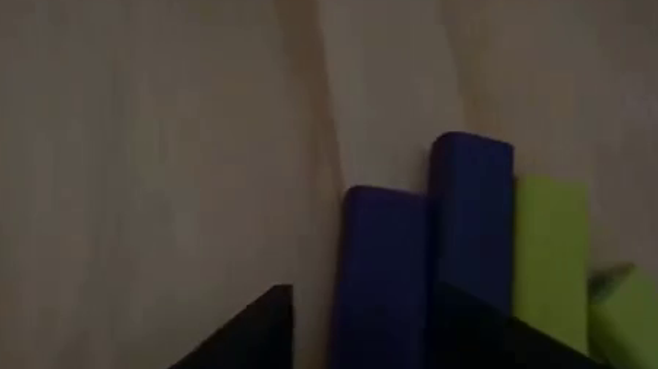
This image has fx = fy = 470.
For the fingertips to be even with the purple block at pixel <371, 325>, the arm must advance 1.5 centimeters.
Taken left-right from the claw, the purple block at pixel <371, 325> is located 0.4 centimeters to the right.
In tool coordinates, the vertical delta from the gripper's pointing axis to the purple block at pixel <371, 325> is 1.5 centimeters down.
